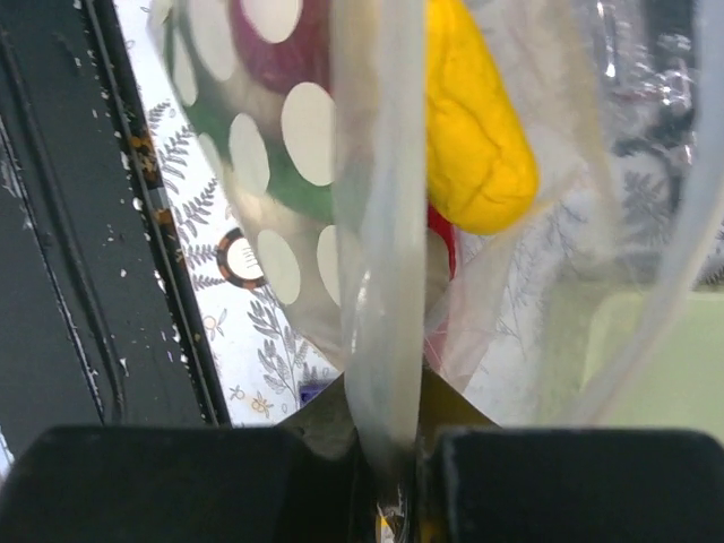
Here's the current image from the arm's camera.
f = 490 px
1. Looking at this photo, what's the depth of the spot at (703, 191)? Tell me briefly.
About 32.3 centimetres from the camera.
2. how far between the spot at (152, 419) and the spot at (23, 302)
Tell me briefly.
About 10.4 centimetres, straight-line.
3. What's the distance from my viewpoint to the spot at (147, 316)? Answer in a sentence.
Its depth is about 31.5 centimetres.
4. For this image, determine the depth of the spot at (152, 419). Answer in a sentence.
The spot at (152, 419) sits about 32.4 centimetres away.
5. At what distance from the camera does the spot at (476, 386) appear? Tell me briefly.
About 34.2 centimetres.
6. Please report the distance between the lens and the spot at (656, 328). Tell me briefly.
Close to 34.0 centimetres.
